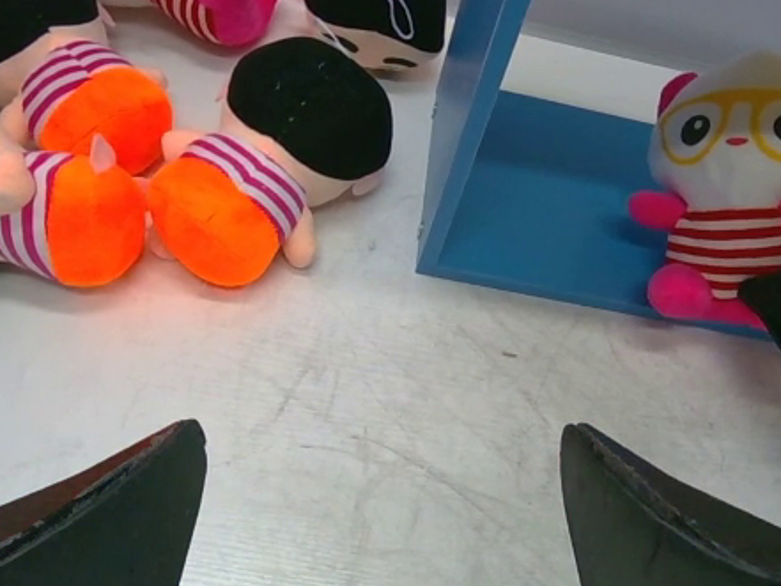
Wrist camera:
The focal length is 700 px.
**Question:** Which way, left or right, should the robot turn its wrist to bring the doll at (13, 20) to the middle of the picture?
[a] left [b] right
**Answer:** a

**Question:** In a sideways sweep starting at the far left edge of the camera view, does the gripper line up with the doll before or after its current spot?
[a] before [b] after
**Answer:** a

